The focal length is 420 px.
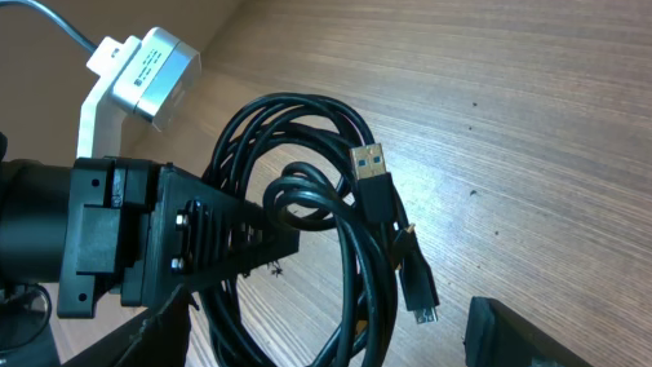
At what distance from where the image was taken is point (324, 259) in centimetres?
45.8

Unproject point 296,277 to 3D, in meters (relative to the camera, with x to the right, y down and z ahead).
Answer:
(-0.032, 0.103, 0.469)

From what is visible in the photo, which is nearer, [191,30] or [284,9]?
[284,9]

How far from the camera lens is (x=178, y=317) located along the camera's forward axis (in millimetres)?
90

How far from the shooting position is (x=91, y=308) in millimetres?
168

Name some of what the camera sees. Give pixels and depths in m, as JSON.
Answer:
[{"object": "usb plug", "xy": [371, 164], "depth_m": 0.164}]

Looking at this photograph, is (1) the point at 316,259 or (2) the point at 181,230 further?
(1) the point at 316,259

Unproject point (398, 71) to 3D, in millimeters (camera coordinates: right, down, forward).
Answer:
(92, -142, 522)

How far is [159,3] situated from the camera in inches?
29.93

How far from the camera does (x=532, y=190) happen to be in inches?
14.42

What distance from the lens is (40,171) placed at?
19.4 cm

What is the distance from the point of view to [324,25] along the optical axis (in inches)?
25.87

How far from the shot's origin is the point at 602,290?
308 mm

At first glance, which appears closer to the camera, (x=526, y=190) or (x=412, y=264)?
(x=412, y=264)

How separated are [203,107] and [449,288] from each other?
21.72 inches

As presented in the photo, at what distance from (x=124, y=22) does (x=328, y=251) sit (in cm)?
58.3

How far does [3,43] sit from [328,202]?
2.394ft

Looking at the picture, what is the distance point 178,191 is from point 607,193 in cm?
32.6
